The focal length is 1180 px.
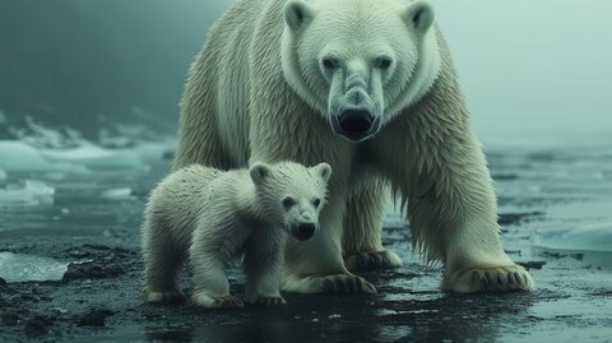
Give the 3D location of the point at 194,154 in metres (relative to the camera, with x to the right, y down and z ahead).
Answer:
(-0.73, -0.11, 7.74)

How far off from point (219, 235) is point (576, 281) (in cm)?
211

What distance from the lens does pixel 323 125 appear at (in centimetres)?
589

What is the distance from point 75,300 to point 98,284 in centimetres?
62

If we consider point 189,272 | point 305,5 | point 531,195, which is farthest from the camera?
point 531,195

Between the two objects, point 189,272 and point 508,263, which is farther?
point 189,272

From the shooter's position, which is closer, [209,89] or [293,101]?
[293,101]

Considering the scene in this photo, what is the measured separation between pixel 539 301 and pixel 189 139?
3.18 meters

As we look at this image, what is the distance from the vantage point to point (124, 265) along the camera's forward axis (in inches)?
277

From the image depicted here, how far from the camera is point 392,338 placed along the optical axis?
431 centimetres

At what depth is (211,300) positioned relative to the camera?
16.7 ft

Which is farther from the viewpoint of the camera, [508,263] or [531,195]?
[531,195]

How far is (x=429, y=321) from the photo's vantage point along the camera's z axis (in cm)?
474

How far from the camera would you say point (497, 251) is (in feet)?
19.5

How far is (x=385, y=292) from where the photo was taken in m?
5.78

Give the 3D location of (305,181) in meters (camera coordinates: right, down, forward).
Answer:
(0.00, 0.04, 4.99)

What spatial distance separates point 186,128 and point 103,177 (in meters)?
14.1

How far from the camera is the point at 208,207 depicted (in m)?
5.18

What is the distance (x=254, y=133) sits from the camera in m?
6.25

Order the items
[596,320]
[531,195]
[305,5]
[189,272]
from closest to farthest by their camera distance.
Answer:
[596,320]
[305,5]
[189,272]
[531,195]

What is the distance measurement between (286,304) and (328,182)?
90 cm

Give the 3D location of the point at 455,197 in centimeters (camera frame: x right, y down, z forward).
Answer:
(76, 13, 598)

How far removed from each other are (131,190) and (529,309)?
1212cm
